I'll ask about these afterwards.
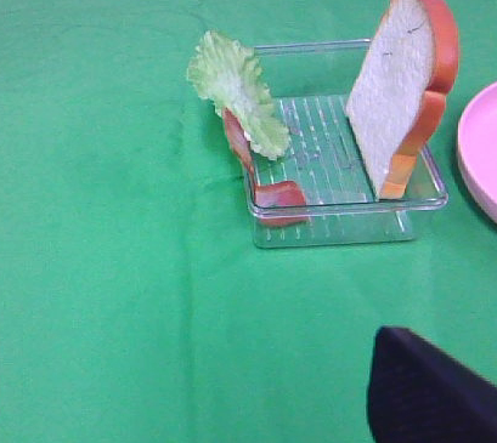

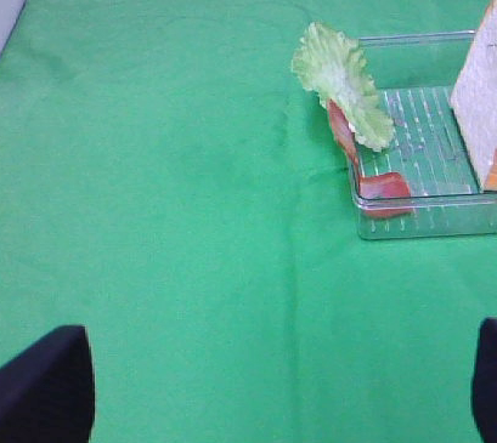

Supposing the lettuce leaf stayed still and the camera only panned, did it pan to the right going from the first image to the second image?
no
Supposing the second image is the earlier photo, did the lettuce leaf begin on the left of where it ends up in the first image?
no
